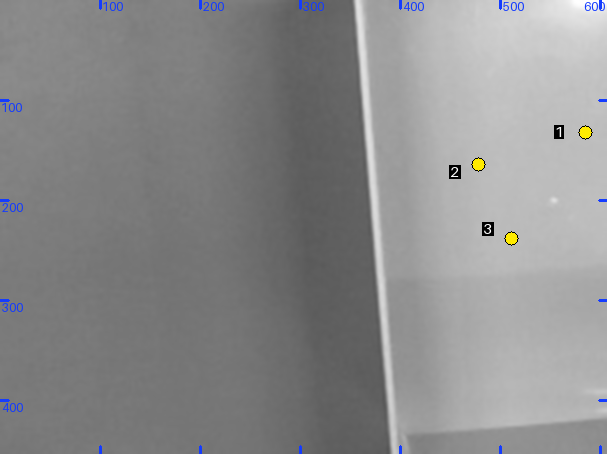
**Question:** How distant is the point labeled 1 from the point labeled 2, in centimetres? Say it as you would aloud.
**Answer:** Seven centimetres

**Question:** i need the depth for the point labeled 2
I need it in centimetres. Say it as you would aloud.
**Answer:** Fifty-eight centimetres

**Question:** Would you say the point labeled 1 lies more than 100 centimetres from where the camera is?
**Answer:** Nope

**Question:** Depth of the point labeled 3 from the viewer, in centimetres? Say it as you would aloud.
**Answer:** Fifty-nine centimetres

